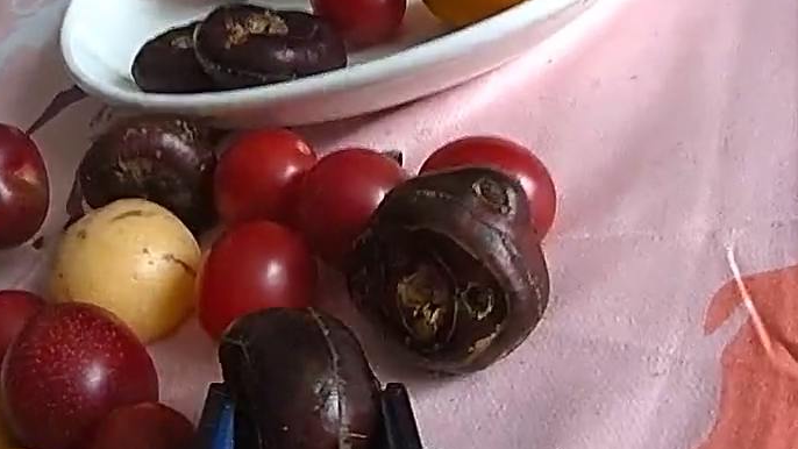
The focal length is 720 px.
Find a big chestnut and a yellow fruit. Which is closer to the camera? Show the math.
Big chestnut: at (449, 271), depth ≈ 13.5 cm
Yellow fruit: at (125, 271), depth ≈ 17.7 cm
Compare the depths: 13.5 < 17.7
Closer: big chestnut
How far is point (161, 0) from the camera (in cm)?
32.1
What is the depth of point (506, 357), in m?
0.148
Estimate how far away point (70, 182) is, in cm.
26.5
